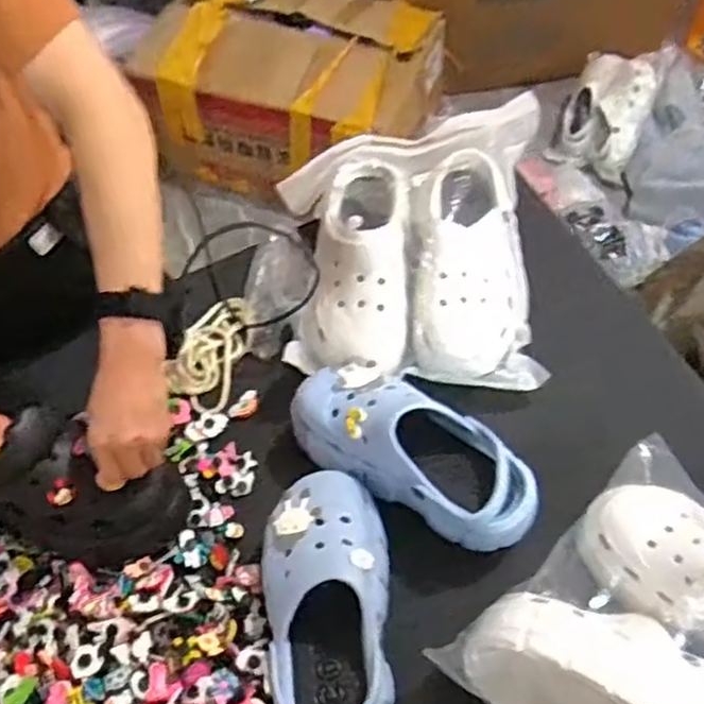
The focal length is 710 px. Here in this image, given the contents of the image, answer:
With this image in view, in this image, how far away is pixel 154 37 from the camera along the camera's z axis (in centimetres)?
198.5

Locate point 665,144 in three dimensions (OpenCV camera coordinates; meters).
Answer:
(0.800, -0.497, 1.897)

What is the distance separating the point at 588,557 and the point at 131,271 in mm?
482

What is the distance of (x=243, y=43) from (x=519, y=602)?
5.394ft

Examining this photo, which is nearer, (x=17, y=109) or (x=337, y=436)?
(x=337, y=436)

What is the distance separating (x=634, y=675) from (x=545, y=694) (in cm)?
7.3

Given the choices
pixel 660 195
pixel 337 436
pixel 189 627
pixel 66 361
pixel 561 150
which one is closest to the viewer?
pixel 189 627

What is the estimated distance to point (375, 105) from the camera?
6.002ft

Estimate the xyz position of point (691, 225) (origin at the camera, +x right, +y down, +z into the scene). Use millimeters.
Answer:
(755, -259, 1616)

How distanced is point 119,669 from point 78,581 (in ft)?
0.401

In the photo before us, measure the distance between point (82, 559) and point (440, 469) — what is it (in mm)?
355

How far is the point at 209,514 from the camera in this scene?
72.1 cm

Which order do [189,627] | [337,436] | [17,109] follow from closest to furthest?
1. [189,627]
2. [337,436]
3. [17,109]

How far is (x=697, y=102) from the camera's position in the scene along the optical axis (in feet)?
6.422

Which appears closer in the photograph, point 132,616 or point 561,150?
point 132,616

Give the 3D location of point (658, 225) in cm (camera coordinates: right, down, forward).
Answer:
(71.6, -27.1, 170.1)

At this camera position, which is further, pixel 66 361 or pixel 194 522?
pixel 66 361

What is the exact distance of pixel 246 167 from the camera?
1992 mm

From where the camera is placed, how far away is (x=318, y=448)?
0.717 meters

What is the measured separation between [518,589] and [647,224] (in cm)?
138.0

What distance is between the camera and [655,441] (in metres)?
0.686

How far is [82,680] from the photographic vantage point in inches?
21.92

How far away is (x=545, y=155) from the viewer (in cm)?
204.0
